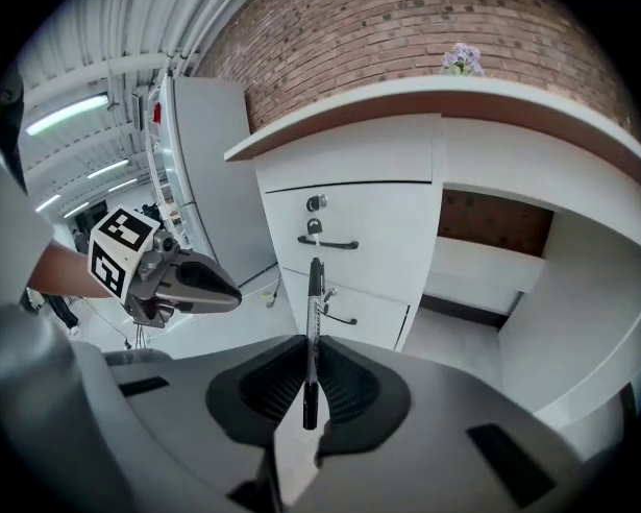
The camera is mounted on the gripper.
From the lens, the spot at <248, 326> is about 0.800 m away.
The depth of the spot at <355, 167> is 0.192 m.
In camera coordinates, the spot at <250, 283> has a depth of 1.182 m.
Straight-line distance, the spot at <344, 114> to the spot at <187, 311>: 0.290 m.
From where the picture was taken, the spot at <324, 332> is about 0.423 m away.
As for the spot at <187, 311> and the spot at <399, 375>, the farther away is the spot at <187, 311>.
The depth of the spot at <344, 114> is 0.138 m.
